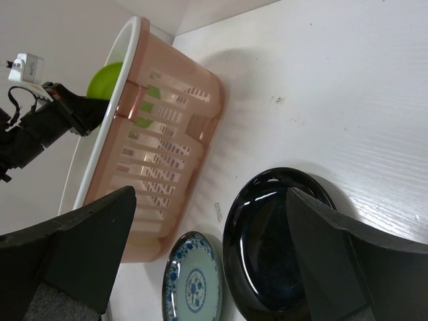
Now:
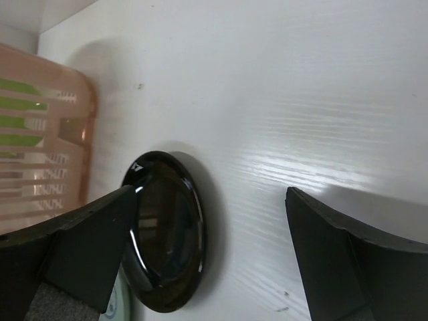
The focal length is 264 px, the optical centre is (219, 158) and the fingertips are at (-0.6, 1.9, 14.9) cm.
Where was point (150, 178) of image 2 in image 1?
[279, 192]
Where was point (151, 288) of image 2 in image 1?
[262, 308]
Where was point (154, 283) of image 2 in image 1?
[269, 305]
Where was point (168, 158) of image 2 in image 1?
[306, 177]
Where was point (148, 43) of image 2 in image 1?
[298, 59]
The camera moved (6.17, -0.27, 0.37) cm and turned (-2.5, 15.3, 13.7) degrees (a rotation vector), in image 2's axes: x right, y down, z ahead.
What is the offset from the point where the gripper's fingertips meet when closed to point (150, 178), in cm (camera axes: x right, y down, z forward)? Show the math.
Same point in image 1: (279, 192)
Lens distortion: small
Corrected for the turn = (279, 192) rotated by (2.5, -15.3, -13.7) degrees = (213, 173)
Disparity in x = 213 − 150 = 63 px
Pixels from centre = 213 − 219 = -6 px
Depth = (focal length × move right − pixels from centre × move ahead) / disparity = (264 × 6.17 − (-6) × 0.37) / 63 = (1628.88 − (-2.22)) / 63 = 1631.1 / 63 = 25.9 cm
Right of the camera = (x − centre x) × depth / focal length = (150 − 219) × 25.9 / 264 = -6.8 cm
Down from the camera = (y − centre y) × depth / focal length = (178 − 158) × 25.9 / 264 = 2.0 cm
From the fingertips = (right, down, depth) − fingertips = (-6.8, 2.0, 25.9) − (-0.6, 1.9, 14.9) = (-6.2, 0.1, 11.0) cm
Would closing now pinch that exact spot? no
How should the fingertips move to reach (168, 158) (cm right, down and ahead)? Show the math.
Same point in image 1: (306, 177)
Lens distortion: small
Corrected for the turn = (306, 177) rotated by (2.5, -15.3, -13.7) degrees = (234, 153)
Disparity in x = 234 − 168 = 66 px
Pixels from centre = 234 − 219 = 15 px
Depth = (focal length × move right − pixels from centre × move ahead) / disparity = (264 × 6.17 − 15 × 0.37) / 66 = (1628.88 − 5.55) / 66 = 1623.33 / 66 = 24.6 cm
Right of the camera = (x − centre x) × depth / focal length = (168 − 219) × 24.6 / 264 = -4.8 cm
Down from the camera = (y − centre y) × depth / focal length = (158 − 158) × 24.6 / 264 = 0.0 cm
From the fingertips = (right, down, depth) − fingertips = (-4.8, 0.0, 24.6) − (-0.6, 1.9, 14.9) = (-4.2, -1.9, 9.7) cm
Would closing now pinch that exact spot? no
